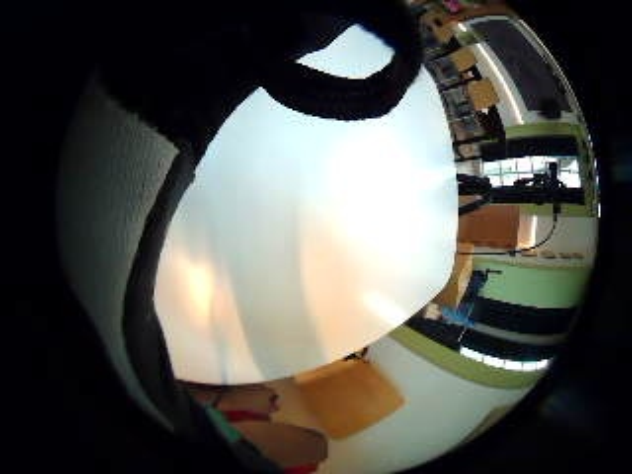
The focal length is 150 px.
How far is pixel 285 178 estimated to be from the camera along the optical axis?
114 millimetres

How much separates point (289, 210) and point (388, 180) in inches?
4.57

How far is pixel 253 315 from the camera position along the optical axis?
0.373 ft

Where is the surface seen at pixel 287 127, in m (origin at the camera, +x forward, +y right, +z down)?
(0.112, -0.029, -0.087)

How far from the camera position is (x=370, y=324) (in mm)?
171

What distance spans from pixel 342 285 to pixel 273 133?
0.509ft

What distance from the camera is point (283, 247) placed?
0.119 metres

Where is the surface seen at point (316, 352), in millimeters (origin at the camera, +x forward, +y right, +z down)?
(144, -5, 148)

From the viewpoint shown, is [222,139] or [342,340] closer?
[222,139]

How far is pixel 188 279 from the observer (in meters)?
0.091

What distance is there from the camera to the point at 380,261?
0.161 meters

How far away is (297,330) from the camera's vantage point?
132 millimetres

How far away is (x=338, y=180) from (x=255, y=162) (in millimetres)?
73

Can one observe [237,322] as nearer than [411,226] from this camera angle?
Yes

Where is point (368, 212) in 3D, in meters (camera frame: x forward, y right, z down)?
(0.148, 0.049, -0.016)

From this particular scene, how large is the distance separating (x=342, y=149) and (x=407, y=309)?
9.93 inches

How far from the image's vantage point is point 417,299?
21.1 centimetres

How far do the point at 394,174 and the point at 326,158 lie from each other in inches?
3.44

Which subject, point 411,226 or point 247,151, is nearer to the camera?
point 247,151

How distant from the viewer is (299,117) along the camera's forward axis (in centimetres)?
11.4

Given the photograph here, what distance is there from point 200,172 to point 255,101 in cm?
7.9
